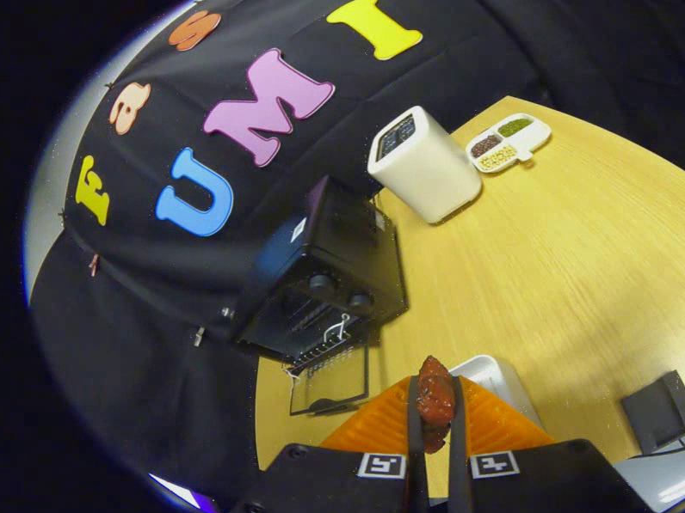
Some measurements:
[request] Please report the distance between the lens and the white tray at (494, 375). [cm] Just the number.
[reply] 20.9
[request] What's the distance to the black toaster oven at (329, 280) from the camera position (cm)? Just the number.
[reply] 36.4
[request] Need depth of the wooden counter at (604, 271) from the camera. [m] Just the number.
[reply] 0.193
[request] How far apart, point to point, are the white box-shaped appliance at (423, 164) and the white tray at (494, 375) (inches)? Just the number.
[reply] 12.8
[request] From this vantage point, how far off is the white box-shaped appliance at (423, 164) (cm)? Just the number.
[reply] 37.3
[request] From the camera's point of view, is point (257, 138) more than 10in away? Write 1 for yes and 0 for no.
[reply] 1
